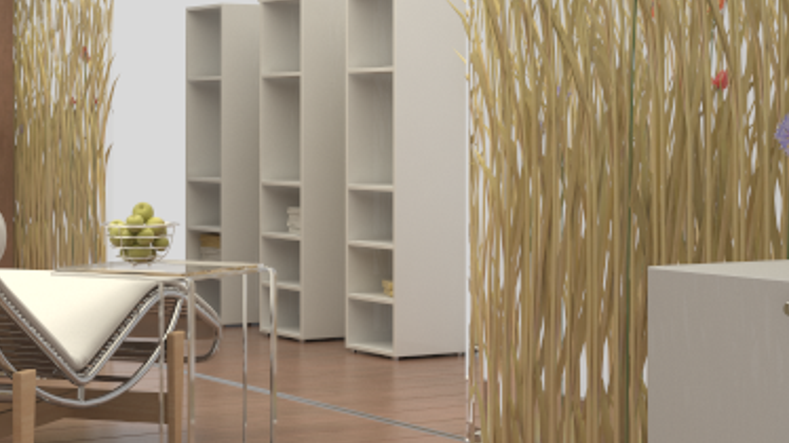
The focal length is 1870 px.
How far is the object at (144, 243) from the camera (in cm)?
478.3
